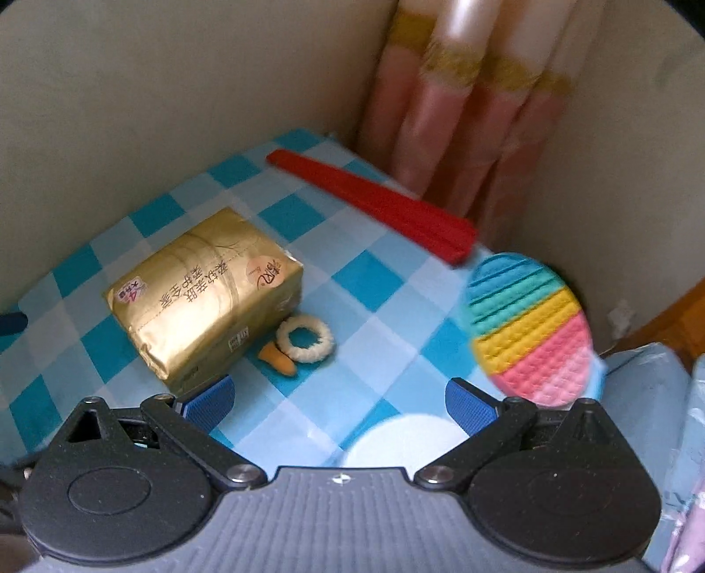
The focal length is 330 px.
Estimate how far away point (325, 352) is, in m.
0.265
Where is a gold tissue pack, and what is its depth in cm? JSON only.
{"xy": [192, 307], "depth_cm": 20.6}
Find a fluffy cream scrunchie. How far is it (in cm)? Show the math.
Location: (309, 355)
Endpoints: (276, 338), (333, 338)
Size in pixels = 333 - 276 = 57 px
Physical size ~ 4.7 cm
Depth = focal length * physical size / size in pixels = 330 * 4.7 / 57 = 27.2 cm
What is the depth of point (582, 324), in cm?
34.5
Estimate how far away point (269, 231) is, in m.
0.332
